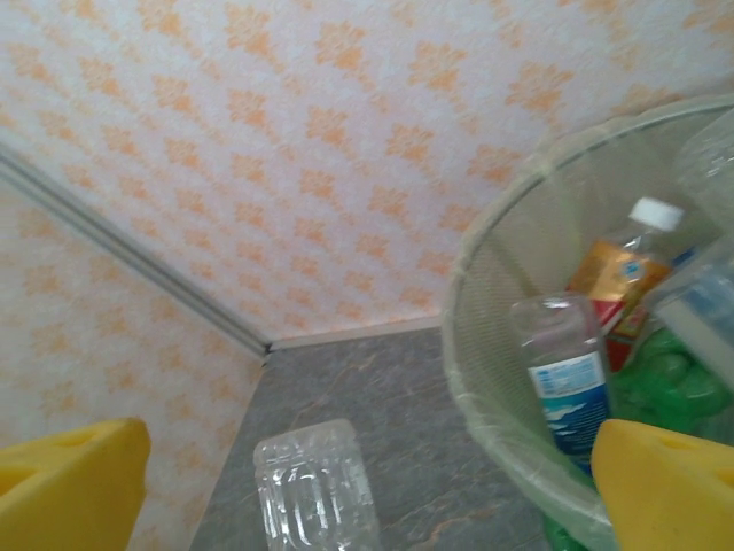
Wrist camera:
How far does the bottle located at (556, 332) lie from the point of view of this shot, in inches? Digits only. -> 10.9
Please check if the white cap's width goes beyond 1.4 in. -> No.
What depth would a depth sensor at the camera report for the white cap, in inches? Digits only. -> 12.7
